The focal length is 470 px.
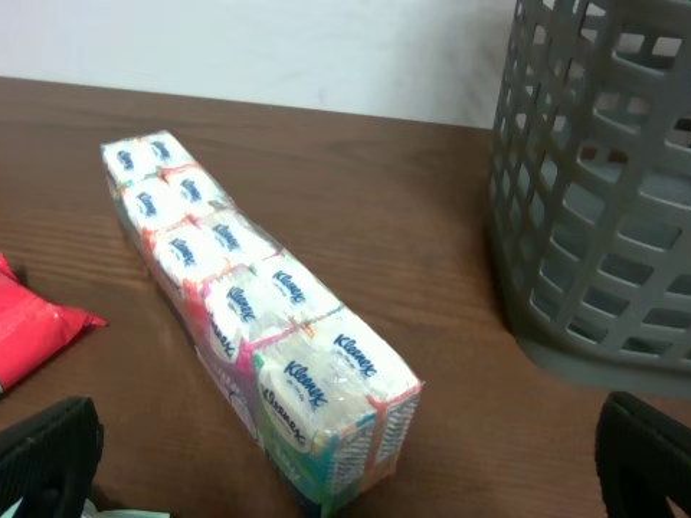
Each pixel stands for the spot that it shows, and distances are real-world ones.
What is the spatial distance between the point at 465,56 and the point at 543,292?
14.96 inches

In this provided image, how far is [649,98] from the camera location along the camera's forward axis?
0.567 feet

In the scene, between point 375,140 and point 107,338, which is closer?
point 107,338

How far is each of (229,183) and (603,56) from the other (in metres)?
0.325

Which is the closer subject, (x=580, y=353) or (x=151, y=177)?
(x=580, y=353)

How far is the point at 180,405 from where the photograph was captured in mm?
251

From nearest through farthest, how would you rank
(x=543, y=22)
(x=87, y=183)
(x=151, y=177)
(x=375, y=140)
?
(x=543, y=22) < (x=151, y=177) < (x=87, y=183) < (x=375, y=140)

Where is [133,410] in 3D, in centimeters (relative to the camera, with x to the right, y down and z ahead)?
(-11.5, 8.2, 24.6)

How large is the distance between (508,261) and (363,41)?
0.351 meters

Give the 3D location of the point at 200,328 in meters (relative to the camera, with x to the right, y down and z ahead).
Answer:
(-0.073, 0.035, 0.233)

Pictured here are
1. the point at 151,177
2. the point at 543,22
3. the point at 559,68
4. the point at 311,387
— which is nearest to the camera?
the point at 311,387

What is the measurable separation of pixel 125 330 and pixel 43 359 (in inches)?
1.86

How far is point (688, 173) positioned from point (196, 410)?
0.812 feet

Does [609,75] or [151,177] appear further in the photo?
[151,177]

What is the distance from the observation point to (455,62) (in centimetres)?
54.6

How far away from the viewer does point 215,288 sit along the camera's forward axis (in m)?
0.225

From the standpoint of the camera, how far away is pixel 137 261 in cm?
33.9

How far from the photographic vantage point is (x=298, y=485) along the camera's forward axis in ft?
0.647

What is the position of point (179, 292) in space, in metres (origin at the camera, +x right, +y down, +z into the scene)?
(-0.087, 0.018, 0.239)

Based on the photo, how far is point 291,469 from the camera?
0.651 feet

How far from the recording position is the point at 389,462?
217mm

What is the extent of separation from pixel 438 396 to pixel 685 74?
0.191 m

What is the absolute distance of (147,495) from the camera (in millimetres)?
213
